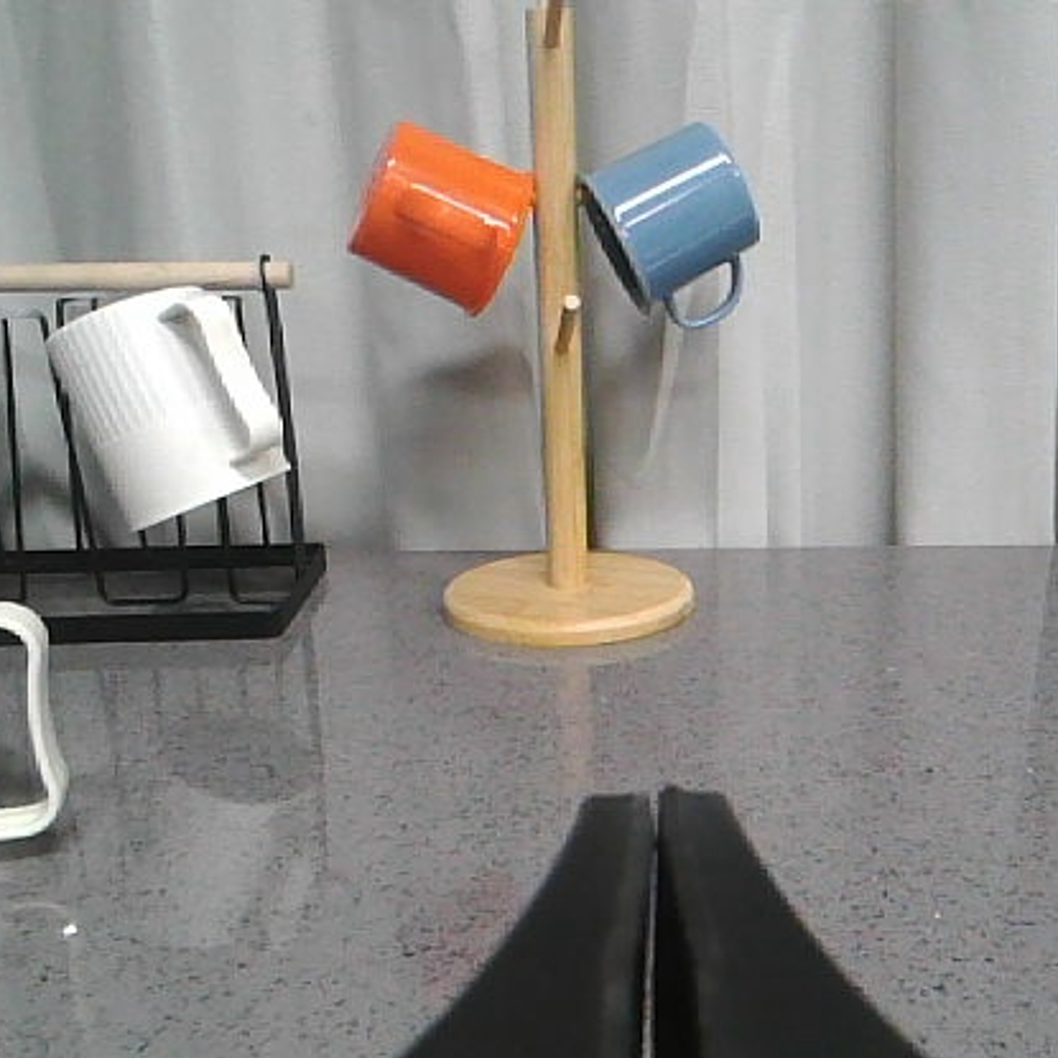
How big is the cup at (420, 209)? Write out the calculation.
Actual span ≈ 7.3 cm
Edge pixels: (369, 188), (514, 249)
Apparent span = √((514 - 369)² + (249 - 188)²) = 157 px
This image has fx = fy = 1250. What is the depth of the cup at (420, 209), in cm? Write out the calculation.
Distance from the camera = focal length × actual span / apparent span = 1250 × 7.3 / 157 = 58.1 cm
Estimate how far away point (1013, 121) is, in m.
0.709
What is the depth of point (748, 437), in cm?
76.5
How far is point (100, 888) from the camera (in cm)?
39.6
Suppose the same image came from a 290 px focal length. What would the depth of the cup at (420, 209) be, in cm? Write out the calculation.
Distance from the camera = focal length × actual span / apparent span = 290 × 7.3 / 157 = 13.5 cm
